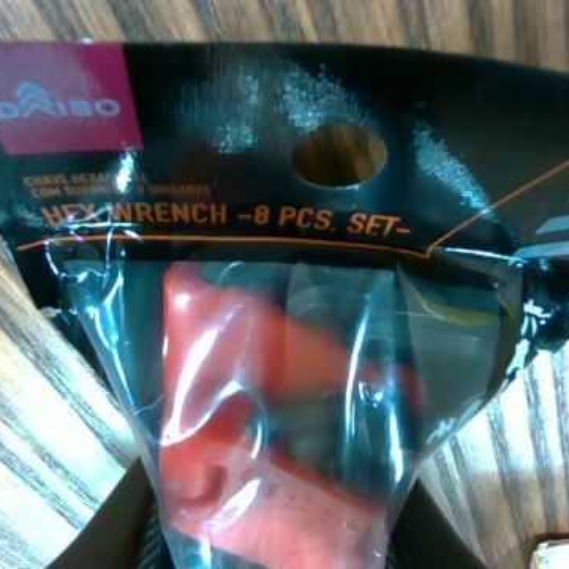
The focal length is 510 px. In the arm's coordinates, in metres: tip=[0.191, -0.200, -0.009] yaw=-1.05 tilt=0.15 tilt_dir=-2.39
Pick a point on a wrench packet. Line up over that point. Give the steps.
Wrench packet: at (318, 223)
Where the gripper would land: (265, 438)
Error right in the image ~ 0.006 m
Error up in the image ~ 0.053 m
Image right, in the arm's axes = (cos(yaw), sin(yaw)) = (cos(-1.05), sin(-1.05)) = (0.498, -0.867)
Image up, in the arm's axes = (-sin(yaw), cos(yaw)) = (0.867, 0.498)
Move = error right * image right + error up * image up = 0.006 * (0.498, -0.867) + 0.053 * (0.867, 0.498) = (0.049, 0.021) m
Goal = tip + move = (0.191, -0.200) + (0.049, 0.021) = (0.240, -0.179) m
Distance to move = sqrt(0.049**2 + 0.021**2) = 0.053 m
Already lined up (within 0.02 m)? 0.053 >= 0.02, so no
